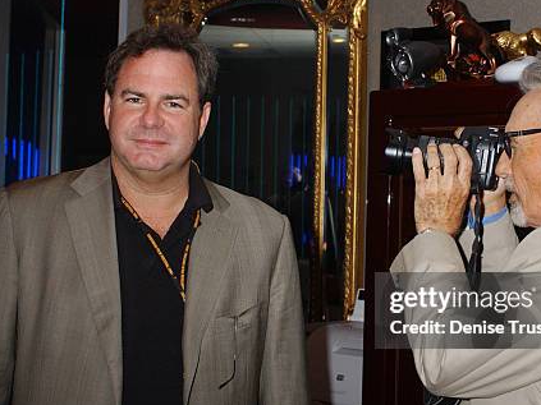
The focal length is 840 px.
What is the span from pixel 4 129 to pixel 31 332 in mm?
2261

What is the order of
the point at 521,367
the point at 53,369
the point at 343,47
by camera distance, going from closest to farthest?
the point at 521,367
the point at 53,369
the point at 343,47

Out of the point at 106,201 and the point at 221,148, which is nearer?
the point at 106,201

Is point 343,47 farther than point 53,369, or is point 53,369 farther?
point 343,47

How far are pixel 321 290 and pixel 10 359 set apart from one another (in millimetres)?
1846

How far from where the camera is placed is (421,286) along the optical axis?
135 centimetres

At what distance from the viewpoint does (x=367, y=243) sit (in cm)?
266

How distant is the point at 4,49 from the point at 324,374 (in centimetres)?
193

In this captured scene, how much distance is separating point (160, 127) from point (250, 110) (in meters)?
1.90

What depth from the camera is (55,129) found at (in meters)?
3.83

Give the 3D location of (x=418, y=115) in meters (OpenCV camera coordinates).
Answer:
(0.46, -0.27, 2.57)

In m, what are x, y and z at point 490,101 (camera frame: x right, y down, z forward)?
(0.64, -0.30, 2.43)

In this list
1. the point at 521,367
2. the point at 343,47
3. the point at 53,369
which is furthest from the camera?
the point at 343,47

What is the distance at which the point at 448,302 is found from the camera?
4.31 feet

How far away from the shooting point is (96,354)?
1.48m

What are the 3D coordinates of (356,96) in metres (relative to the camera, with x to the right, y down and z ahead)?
(0.33, -0.40, 3.19)

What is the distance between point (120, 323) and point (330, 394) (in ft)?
5.04

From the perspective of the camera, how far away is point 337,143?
10.6 feet

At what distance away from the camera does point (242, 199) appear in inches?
68.2

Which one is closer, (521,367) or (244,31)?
(521,367)

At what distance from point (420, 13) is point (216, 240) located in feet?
5.97

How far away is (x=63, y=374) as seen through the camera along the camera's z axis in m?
1.49

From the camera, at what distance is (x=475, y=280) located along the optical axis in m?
1.45
